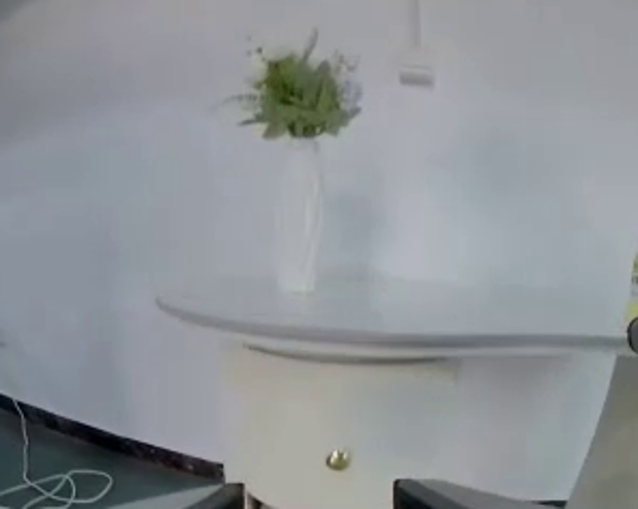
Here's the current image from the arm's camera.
(1) From where this photo was taken, how far away is the surface at 157,108 in centimeters? Just the number.
Solution: 98.7
(2) Quick one: depth of the round brass knob at pixel 336,458 in centimeters? Just the number.
Solution: 31.7
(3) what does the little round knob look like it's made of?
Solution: it looks like shiny brass or another gold-coloured metal.
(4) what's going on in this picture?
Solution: a tall white vase with green leafy stems stands on a pale table with a gold-coloured knob below its top, against a white wall, with a white cord on the floor to the left.
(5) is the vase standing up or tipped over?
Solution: it's standing upright.
(6) Please tell me the depth of the surface at 443,205 as seen from the camera. [centimeters] Just the number.
Solution: 83.8
(7) Length of the straight line joining the surface at 443,205 and the surface at 342,452 in centimeters? Just the number.
Solution: 69.6
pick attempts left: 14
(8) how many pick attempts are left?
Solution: 14 attempts
